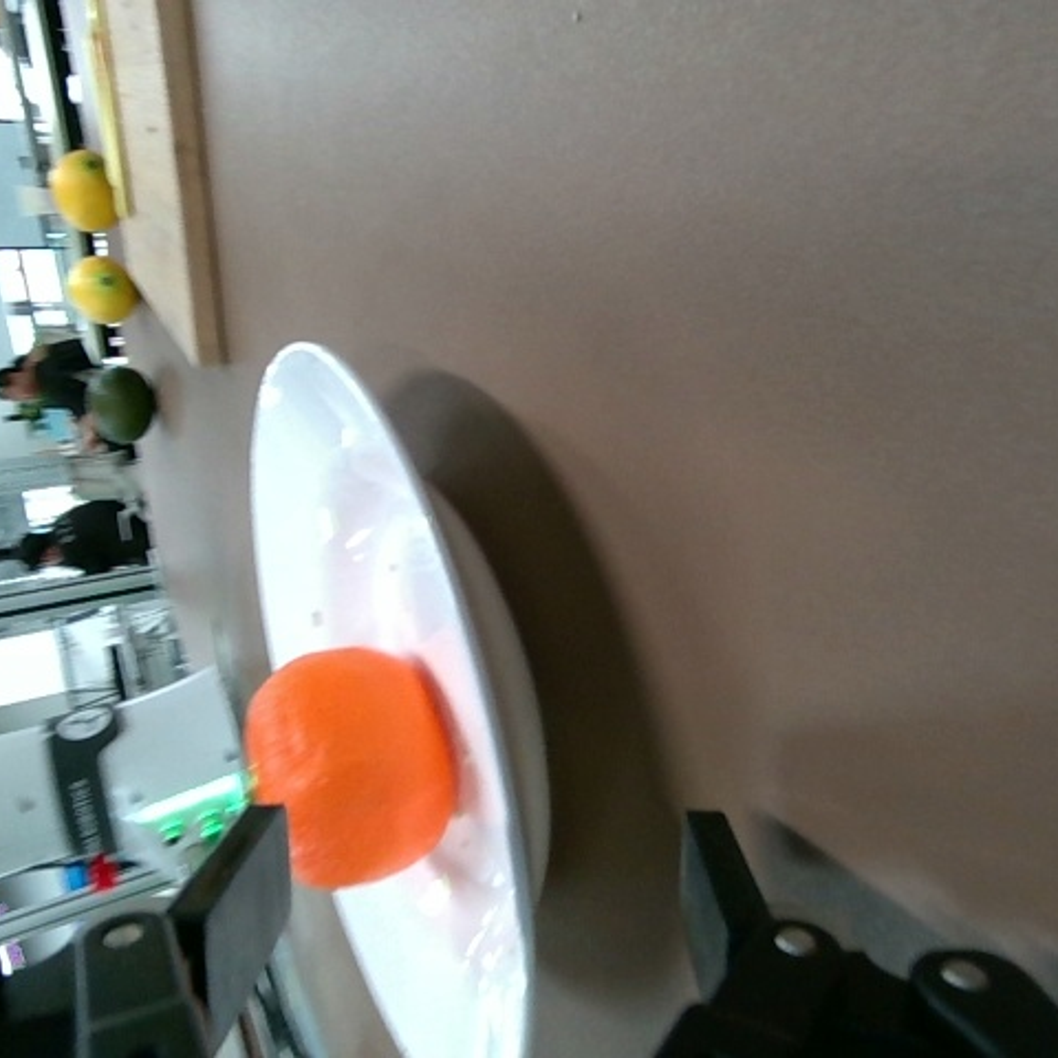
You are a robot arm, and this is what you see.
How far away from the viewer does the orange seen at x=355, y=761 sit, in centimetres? 24
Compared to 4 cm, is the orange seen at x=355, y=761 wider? Yes.
